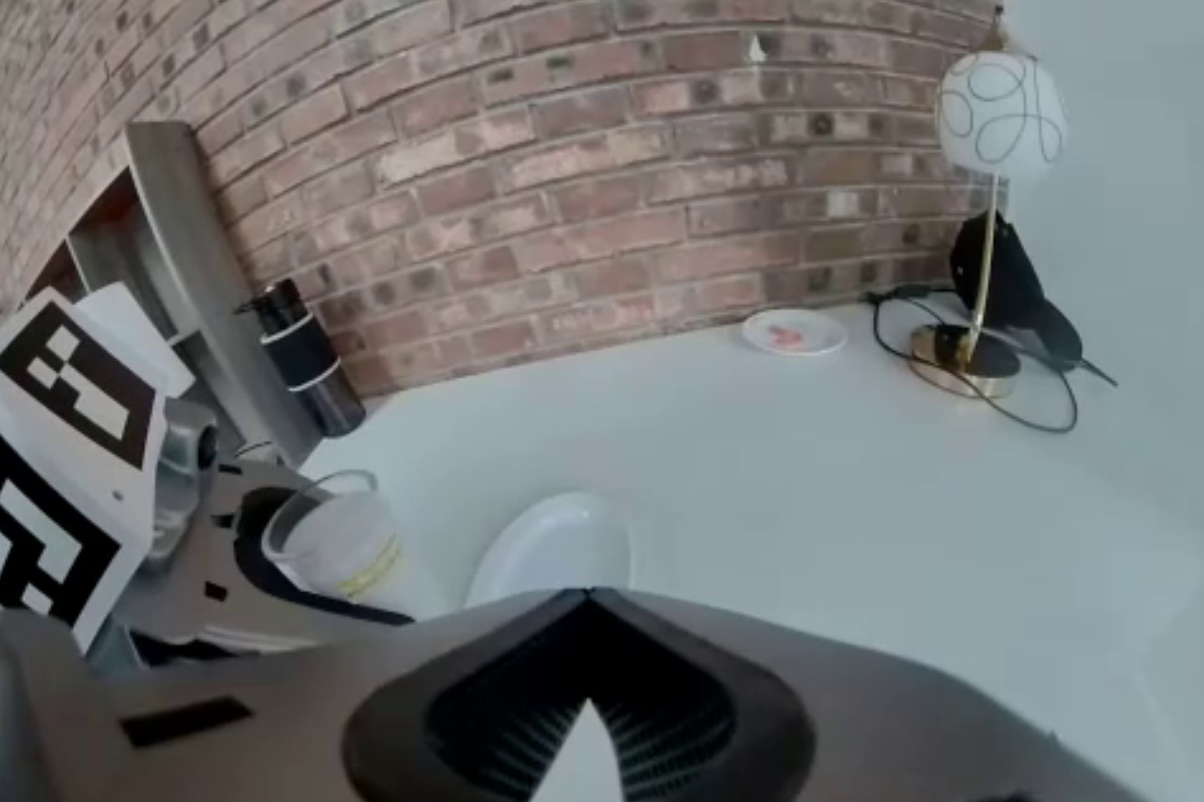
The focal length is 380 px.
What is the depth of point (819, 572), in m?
0.244
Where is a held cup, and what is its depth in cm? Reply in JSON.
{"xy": [339, 536], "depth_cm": 13.0}
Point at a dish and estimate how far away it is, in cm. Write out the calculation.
Pixel: (560, 544)
Endpoints: (485, 552), (632, 535)
Apparent size = √((632 - 485)² + (552 - 535)²) = 148 px
Physical size ≈ 12.3 cm
Distance from the camera = focal length × physical size / apparent size = 380 × 12.3 / 148 = 31.6 cm
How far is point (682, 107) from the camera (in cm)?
42.0
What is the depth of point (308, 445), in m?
0.590
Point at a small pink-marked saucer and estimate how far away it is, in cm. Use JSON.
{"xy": [791, 333], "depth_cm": 51.4}
